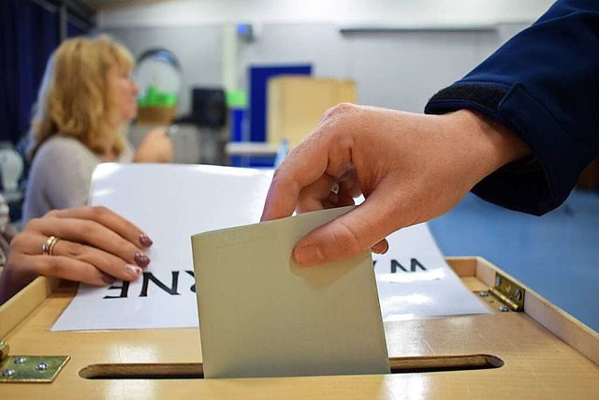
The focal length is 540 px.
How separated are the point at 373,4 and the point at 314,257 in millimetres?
6170

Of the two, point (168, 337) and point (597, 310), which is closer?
point (168, 337)

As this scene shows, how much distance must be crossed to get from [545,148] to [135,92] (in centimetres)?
173

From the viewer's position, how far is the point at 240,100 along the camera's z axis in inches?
233

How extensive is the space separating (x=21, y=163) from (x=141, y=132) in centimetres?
84

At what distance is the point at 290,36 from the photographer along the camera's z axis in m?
6.05

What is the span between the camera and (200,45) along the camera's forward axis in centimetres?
623

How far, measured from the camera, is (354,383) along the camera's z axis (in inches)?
15.0

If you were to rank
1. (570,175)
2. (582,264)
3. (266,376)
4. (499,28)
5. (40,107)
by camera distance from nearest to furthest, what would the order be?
(266,376) → (570,175) → (40,107) → (582,264) → (499,28)

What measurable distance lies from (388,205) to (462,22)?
598 cm

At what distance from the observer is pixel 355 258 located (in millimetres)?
434

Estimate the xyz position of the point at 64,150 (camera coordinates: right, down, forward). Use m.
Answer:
(-0.70, -0.15, 1.61)

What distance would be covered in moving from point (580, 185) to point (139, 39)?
206 inches

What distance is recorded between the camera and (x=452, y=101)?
500 millimetres

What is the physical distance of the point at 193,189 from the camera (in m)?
0.74

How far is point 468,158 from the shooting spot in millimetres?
467

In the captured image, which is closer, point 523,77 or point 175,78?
point 523,77

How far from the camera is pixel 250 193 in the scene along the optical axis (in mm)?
732

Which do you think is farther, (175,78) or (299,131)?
(175,78)

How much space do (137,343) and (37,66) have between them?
5.15m

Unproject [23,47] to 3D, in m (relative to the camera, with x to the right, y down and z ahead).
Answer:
(-2.31, -1.28, 4.50)

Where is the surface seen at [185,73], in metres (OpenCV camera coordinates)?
(-1.32, -1.47, 6.23)

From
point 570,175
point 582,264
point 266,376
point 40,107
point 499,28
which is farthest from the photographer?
point 499,28
